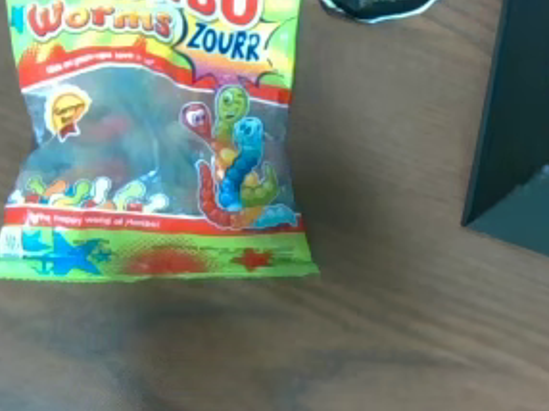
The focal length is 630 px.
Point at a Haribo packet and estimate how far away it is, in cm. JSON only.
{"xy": [152, 2], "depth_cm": 28.2}
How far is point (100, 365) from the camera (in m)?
0.279
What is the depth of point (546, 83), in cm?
29.4
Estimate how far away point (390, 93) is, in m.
0.350
